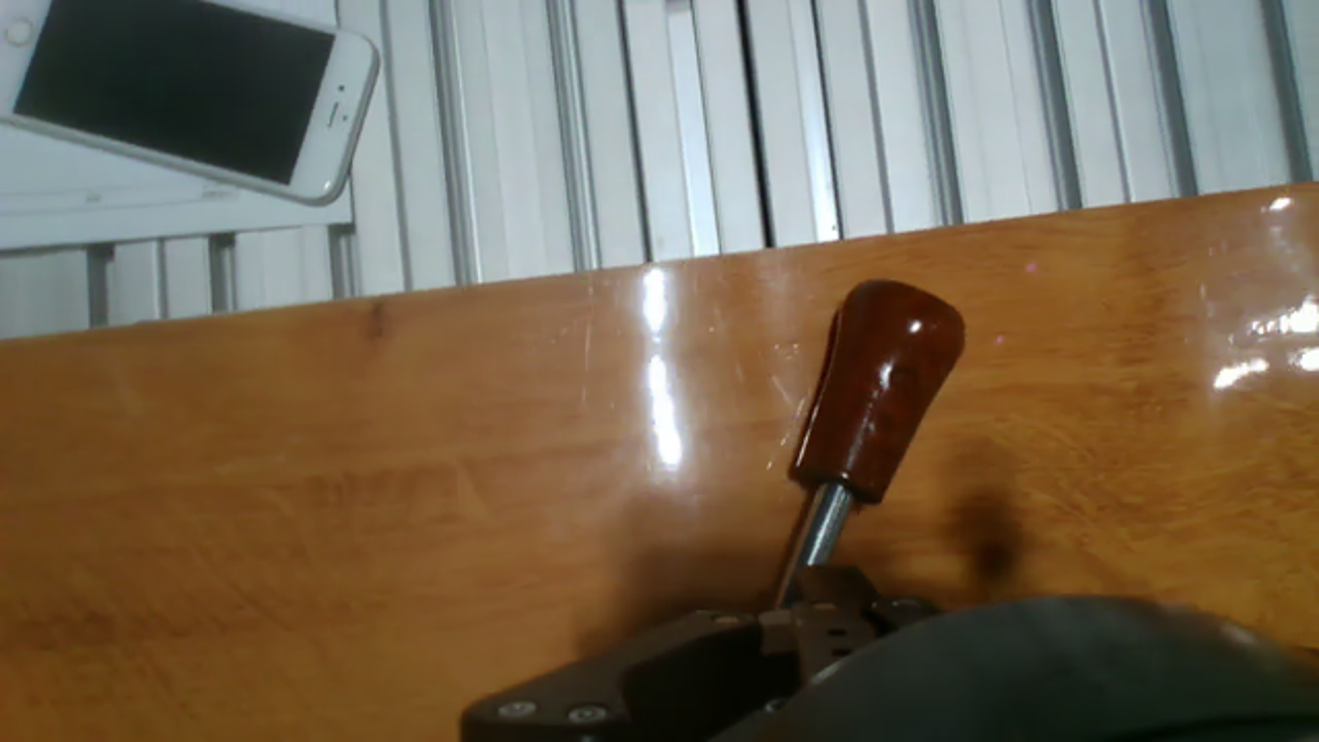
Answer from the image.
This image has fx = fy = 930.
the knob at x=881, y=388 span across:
3.7 centimeters
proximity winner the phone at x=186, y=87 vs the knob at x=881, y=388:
the knob
